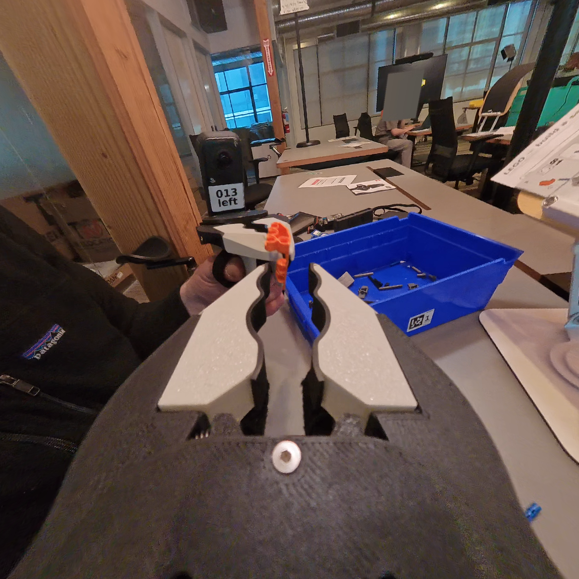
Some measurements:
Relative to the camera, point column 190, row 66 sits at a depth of 402 cm.
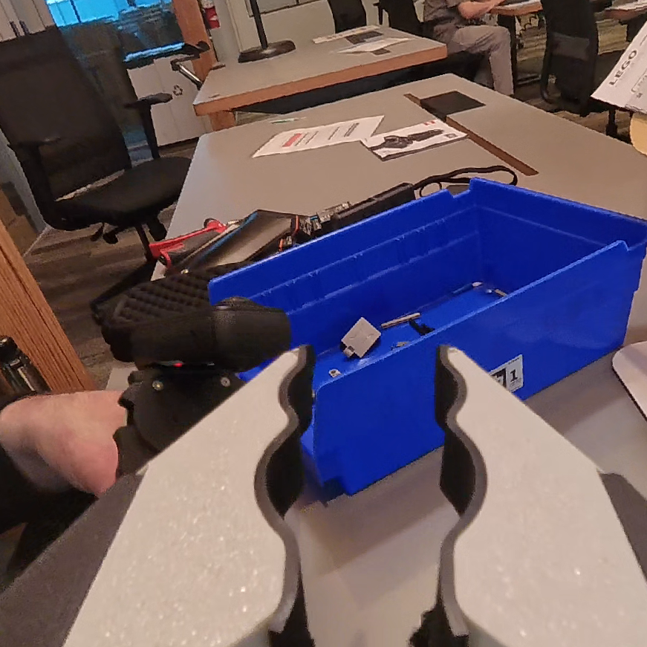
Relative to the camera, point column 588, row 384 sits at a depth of 44 cm.
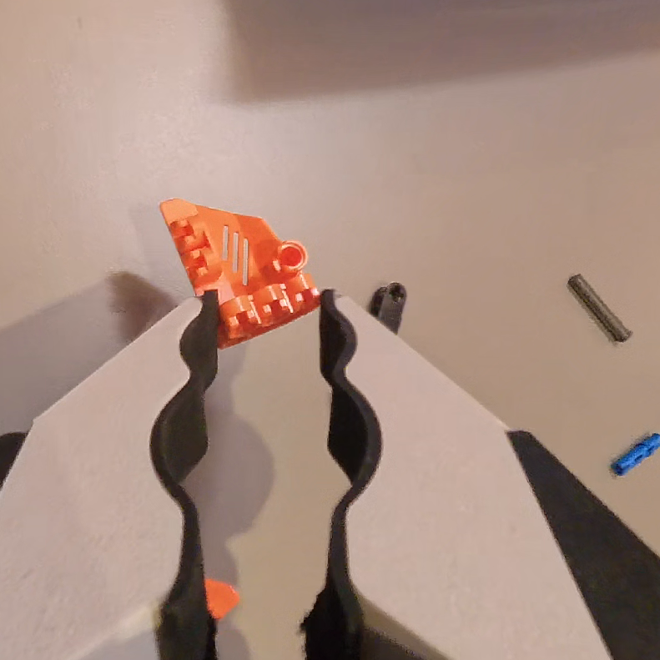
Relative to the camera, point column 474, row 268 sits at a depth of 24 cm.
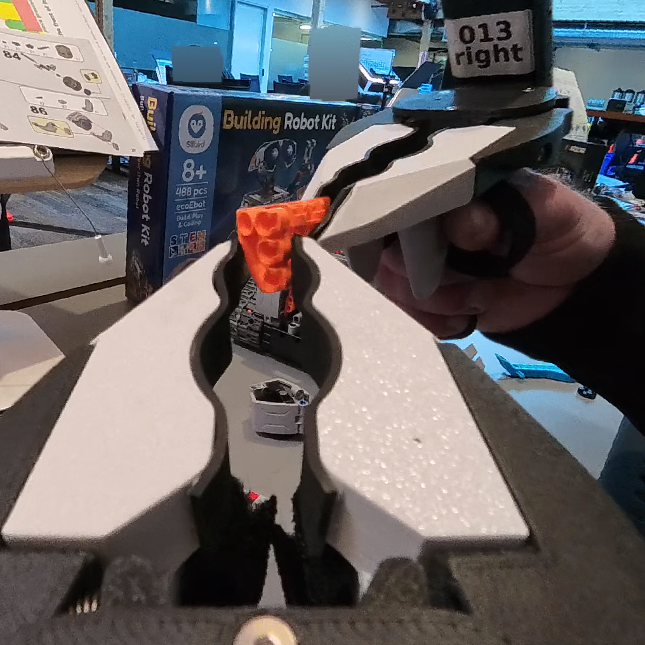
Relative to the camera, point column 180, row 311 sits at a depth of 10 cm.
